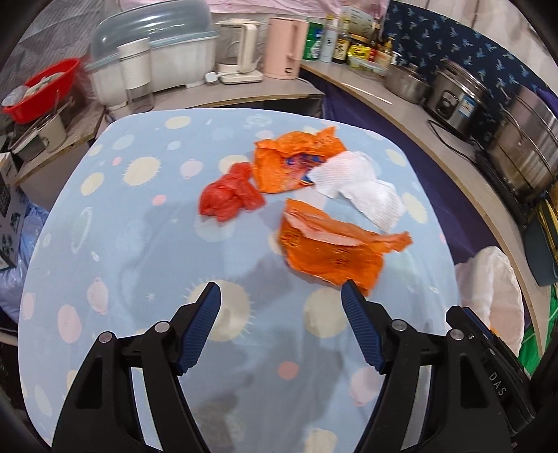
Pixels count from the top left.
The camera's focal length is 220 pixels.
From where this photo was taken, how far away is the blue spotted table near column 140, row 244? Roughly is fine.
207 millimeters
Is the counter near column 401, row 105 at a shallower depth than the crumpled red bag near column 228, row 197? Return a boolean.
false
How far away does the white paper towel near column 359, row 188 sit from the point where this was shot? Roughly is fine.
271 millimeters
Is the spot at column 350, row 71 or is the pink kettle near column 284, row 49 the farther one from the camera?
the spot at column 350, row 71
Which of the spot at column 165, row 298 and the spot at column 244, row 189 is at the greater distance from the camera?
the spot at column 244, row 189
